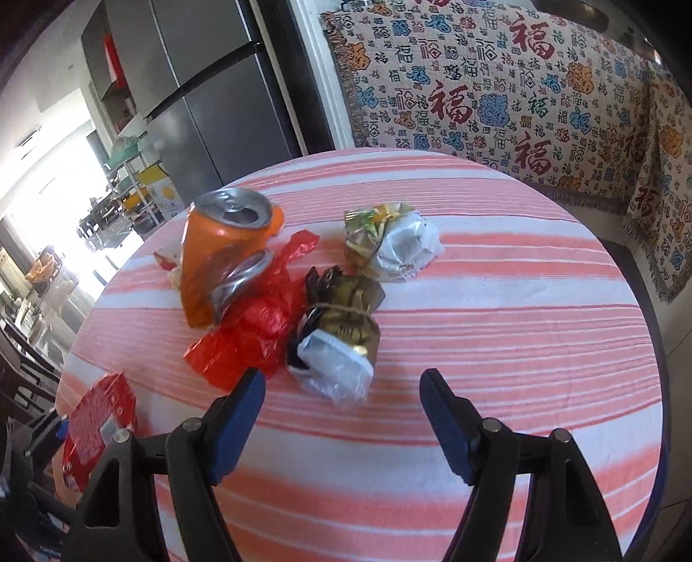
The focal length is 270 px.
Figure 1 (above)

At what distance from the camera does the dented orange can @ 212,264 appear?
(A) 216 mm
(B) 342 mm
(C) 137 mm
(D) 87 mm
(C) 137 mm
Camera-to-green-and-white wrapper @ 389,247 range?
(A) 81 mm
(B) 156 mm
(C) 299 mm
(B) 156 mm
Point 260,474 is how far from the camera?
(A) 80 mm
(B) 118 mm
(B) 118 mm
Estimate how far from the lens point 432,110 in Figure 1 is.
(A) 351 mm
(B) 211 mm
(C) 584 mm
(C) 584 mm
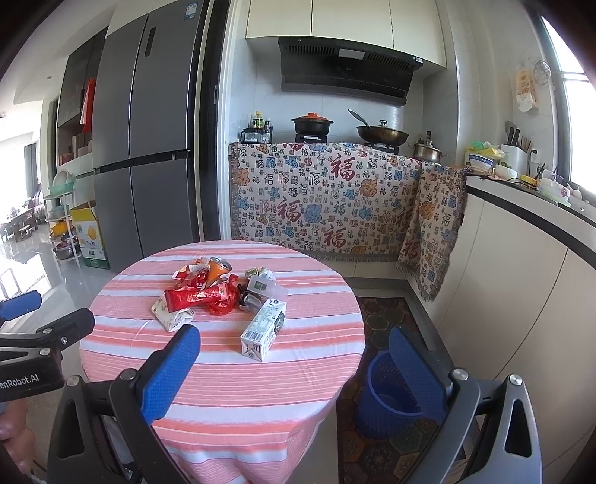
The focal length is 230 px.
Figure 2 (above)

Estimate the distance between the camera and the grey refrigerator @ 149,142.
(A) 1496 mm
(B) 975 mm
(B) 975 mm
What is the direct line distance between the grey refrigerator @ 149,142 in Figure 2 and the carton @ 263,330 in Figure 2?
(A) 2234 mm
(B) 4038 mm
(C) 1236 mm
(C) 1236 mm
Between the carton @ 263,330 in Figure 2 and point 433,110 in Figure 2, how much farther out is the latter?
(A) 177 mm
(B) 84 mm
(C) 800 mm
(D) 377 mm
(C) 800 mm
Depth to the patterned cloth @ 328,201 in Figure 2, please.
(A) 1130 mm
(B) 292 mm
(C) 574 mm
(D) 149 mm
(A) 1130 mm
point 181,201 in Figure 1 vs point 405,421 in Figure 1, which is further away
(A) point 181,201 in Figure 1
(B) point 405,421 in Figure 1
(A) point 181,201 in Figure 1
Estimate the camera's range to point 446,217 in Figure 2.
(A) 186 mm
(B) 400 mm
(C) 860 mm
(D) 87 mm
(C) 860 mm
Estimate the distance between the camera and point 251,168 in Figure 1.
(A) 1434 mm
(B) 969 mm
(B) 969 mm
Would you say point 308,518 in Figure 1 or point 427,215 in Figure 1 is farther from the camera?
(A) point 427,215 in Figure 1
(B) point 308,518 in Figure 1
(A) point 427,215 in Figure 1
